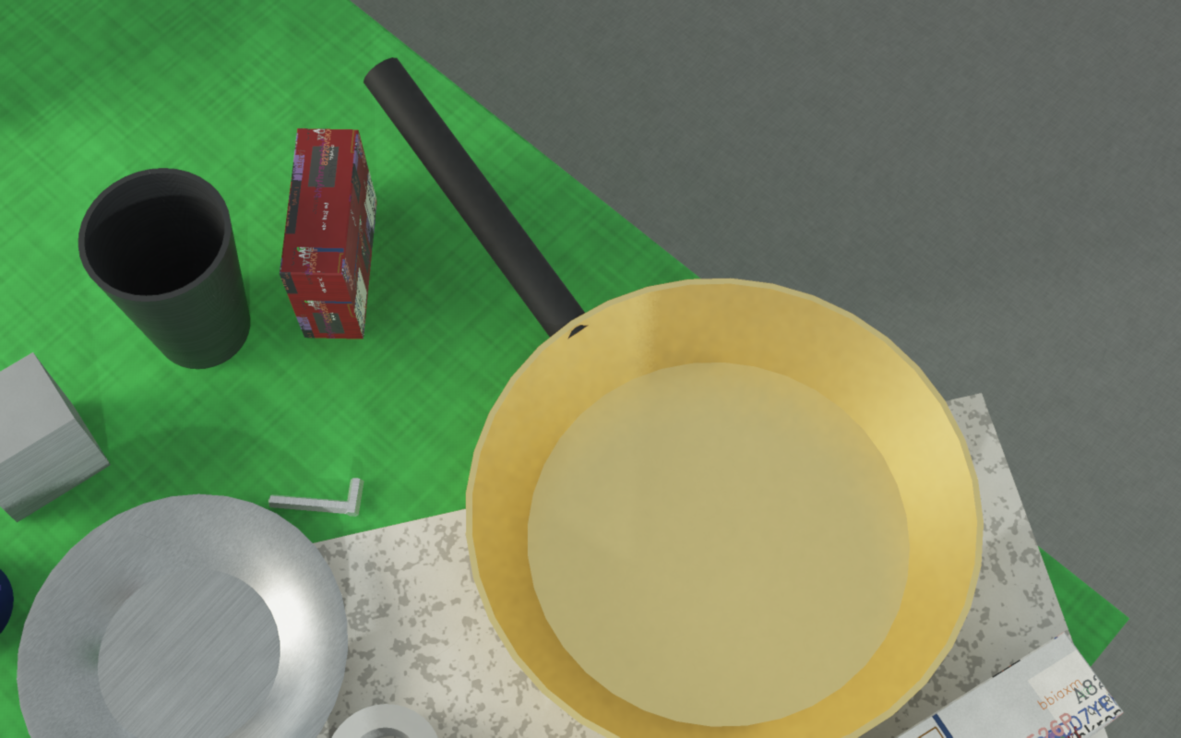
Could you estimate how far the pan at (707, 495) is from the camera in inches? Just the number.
31
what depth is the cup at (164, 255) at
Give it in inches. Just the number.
32
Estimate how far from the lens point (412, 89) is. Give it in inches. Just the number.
32
